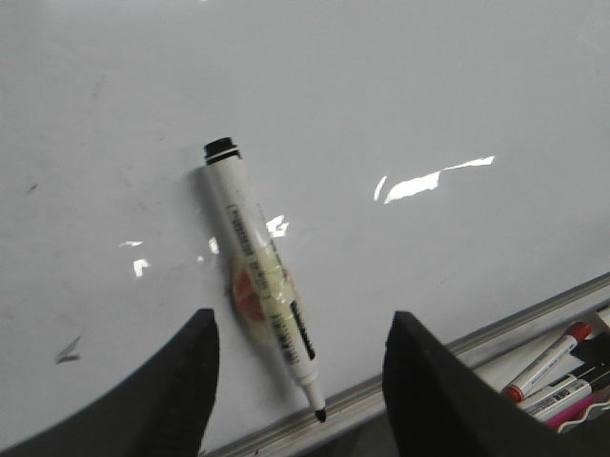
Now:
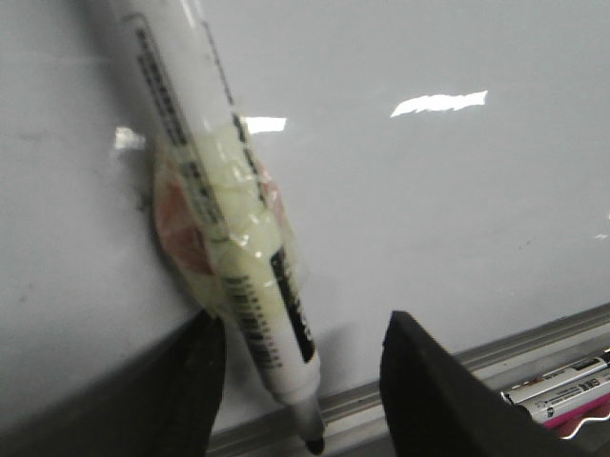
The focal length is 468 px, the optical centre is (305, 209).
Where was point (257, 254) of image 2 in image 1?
[284, 301]
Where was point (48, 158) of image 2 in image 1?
[184, 276]
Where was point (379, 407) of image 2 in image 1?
[370, 394]
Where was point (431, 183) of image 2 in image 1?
[372, 257]
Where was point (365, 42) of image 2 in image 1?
[321, 193]
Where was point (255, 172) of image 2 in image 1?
[281, 264]
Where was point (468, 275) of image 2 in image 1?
[408, 307]
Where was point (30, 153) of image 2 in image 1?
[177, 275]
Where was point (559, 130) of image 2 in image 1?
[442, 215]
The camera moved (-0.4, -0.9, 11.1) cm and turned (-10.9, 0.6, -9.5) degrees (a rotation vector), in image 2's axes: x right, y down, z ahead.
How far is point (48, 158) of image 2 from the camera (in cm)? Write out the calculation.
In image 1: (184, 276)
Lens distortion: small
Without the rotation = (184, 276) rotated by (10.9, -0.6, 9.5) degrees = (177, 166)
Parallax in x = 177 − 48 = 129 px
Pixels from centre = 177 − 305 = -128 px
Depth = (focal length × move right − pixels from centre × move ahead) ÷ parallax = (468 × (-0.4) − (-128) × 11.1) ÷ 129 = (-187.2 − (-1420.8)) ÷ 129 = 1233.6 ÷ 129 = 9.6 cm
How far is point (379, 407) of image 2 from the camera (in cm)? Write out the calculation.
In image 1: (370, 394)
Lens distortion: small
Without the rotation = (370, 394) rotated by (10.9, -0.6, 9.5) degrees = (339, 305)
Parallax in y = 305 − 407 = -102 px
Pixels from centre = 305 − 209 = 96 px
Depth = (focal length × move down − pixels from centre × move ahead) ÷ parallax = (468 × (-0.9) − 96 × 11.1) ÷ (-102) = (-421.2 − 1065.6) ÷ (-102) = -1486.8 ÷ (-102) = 14.6 cm
